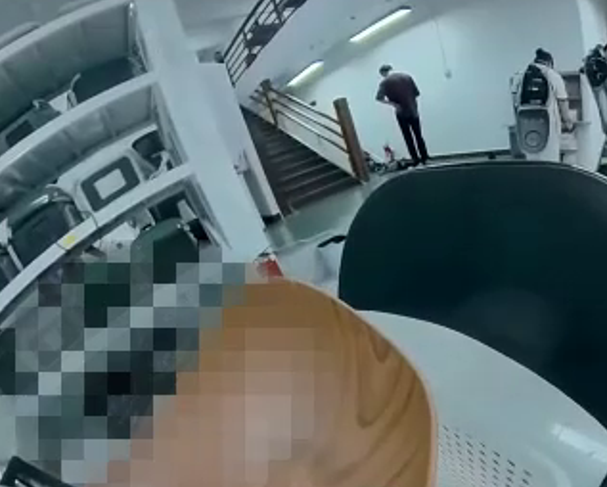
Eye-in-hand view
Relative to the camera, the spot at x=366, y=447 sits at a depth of 122 millimetres.
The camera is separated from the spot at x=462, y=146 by 4003 millimetres.
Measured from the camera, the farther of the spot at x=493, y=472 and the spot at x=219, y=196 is the spot at x=219, y=196.
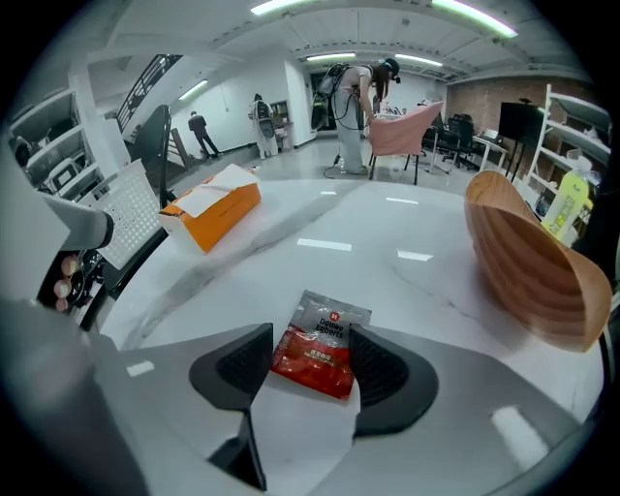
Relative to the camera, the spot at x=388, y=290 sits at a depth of 125 millimetres.
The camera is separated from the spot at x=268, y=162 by 2533 millimetres.
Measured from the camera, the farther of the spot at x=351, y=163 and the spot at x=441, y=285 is the spot at x=351, y=163.
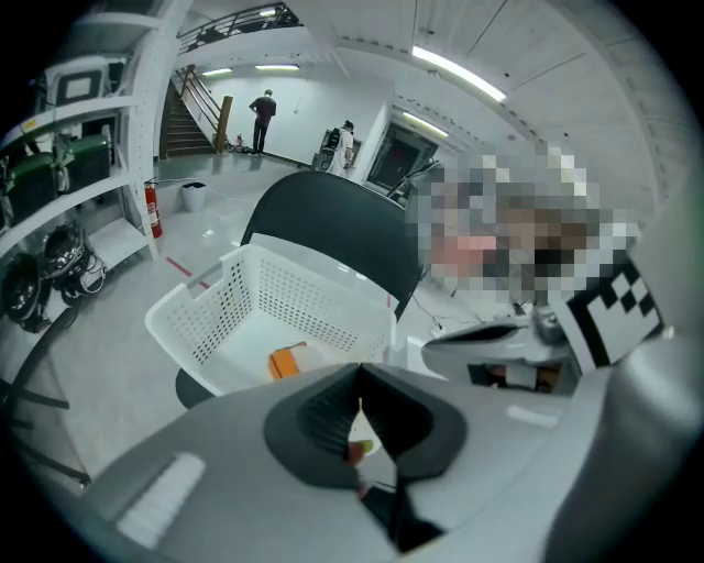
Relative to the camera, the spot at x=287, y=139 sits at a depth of 3077 millimetres.
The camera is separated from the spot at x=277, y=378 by 283 millimetres.
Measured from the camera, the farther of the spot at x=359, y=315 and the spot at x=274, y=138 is the spot at x=274, y=138.
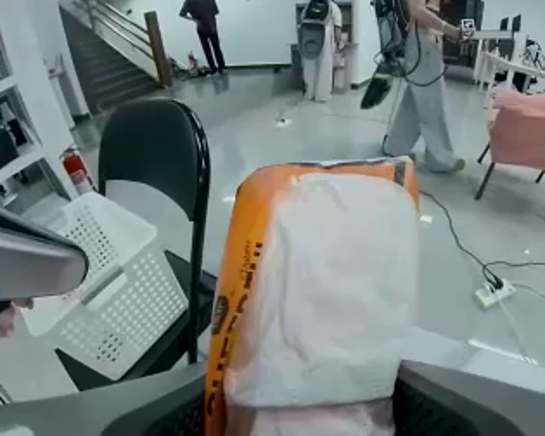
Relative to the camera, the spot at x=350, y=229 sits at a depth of 88 millimetres.
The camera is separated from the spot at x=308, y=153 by 2031 millimetres.
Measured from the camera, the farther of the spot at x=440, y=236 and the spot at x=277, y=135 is the spot at x=277, y=135.
